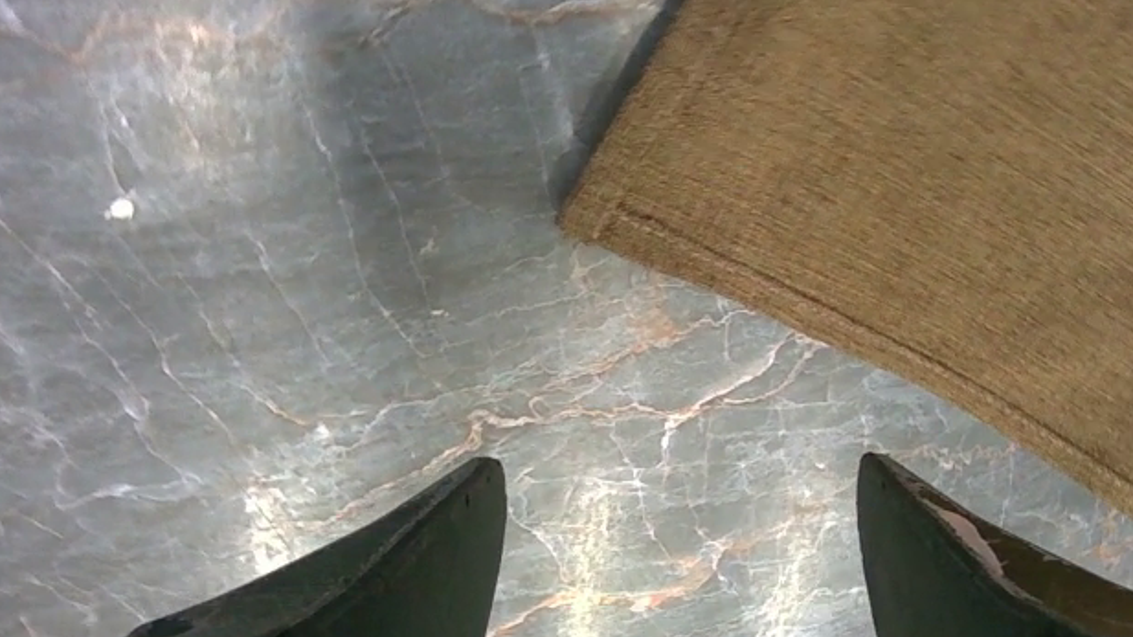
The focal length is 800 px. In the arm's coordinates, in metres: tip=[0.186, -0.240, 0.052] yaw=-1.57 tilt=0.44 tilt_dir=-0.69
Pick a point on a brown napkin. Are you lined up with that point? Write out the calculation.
Brown napkin: pixel (1049, 158)
Where the gripper would land: (620, 358)
Gap right in the picture: about 0.106 m
Gap up in the picture: about 0.039 m
Picture right, in the arm's axes = (cos(yaw), sin(yaw)) = (cos(-1.57), sin(-1.57)) = (0.001, -1.000)
Picture up, in the arm's axes = (-sin(yaw), cos(yaw)) = (1.000, 0.001)
Move = gap right * picture right + gap up * picture up = 0.106 * (0.001, -1.000) + 0.039 * (1.000, 0.001) = (0.039, -0.106) m
Goal = tip + move = (0.186, -0.240) + (0.039, -0.106) = (0.225, -0.346) m
Length of the move = sqrt(0.039^2 + (-0.106)^2) = 0.113 m
Lined up (within 0.02 m)? 0.113 >= 0.02, so no
